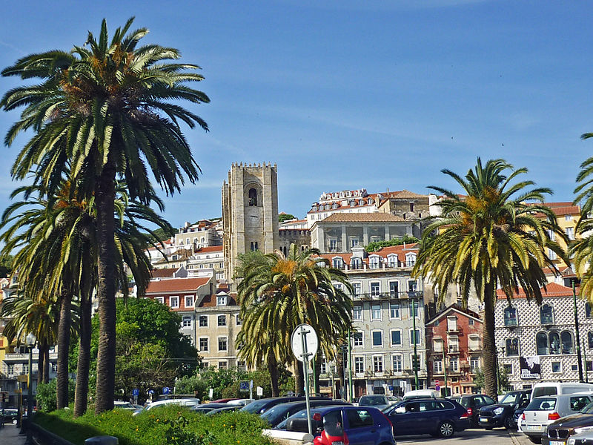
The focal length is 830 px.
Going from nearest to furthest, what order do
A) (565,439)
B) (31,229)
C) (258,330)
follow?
1. (565,439)
2. (31,229)
3. (258,330)

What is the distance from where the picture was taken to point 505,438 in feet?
98.0

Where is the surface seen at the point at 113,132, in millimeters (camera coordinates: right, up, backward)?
(-6403, 3143, -28891)

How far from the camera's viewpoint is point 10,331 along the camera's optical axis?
64.6 m

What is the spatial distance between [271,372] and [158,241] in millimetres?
14842

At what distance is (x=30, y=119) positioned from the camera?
1160 inches

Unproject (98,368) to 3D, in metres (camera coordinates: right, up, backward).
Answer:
(-6.53, -4.82, -27.28)

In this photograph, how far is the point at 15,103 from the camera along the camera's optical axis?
30031 millimetres

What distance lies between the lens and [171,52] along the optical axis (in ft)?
95.8

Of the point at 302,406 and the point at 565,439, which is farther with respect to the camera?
the point at 302,406

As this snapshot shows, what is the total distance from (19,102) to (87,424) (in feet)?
40.2

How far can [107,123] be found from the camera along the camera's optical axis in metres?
27.9

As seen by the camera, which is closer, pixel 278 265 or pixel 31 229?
pixel 31 229

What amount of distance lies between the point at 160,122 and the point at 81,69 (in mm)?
3494

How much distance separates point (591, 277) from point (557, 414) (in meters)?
12.3

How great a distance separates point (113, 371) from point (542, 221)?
2071cm

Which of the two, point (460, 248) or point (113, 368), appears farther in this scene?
point (460, 248)

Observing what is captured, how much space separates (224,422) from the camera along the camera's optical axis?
1870 centimetres

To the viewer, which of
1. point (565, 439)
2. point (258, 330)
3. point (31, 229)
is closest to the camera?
point (565, 439)

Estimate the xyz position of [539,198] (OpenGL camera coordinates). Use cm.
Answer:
(1128, 112, -3847)

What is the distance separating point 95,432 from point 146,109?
495 inches

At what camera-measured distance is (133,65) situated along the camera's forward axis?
28719 mm

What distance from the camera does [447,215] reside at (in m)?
40.2
